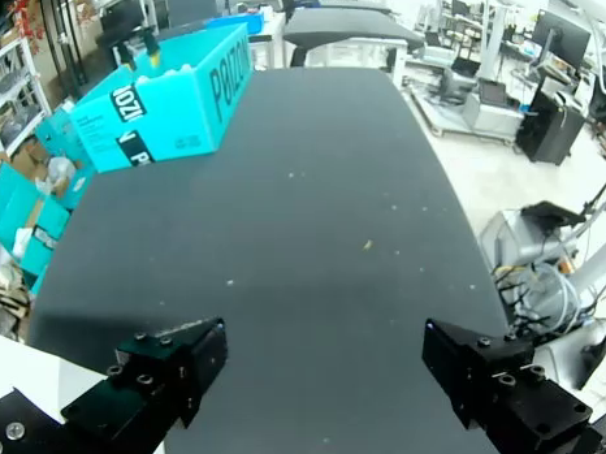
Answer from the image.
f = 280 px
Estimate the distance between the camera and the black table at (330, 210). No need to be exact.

Around 354 millimeters.

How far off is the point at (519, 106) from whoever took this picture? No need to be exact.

1495 millimeters.

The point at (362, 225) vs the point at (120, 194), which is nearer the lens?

Looks like the point at (362, 225).

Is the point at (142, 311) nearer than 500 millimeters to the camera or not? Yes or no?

yes

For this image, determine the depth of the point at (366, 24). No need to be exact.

Estimated at 1225 millimeters.

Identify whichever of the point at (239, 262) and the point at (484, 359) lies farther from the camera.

It would be the point at (239, 262).

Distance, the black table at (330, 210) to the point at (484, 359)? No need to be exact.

Around 302 millimeters.

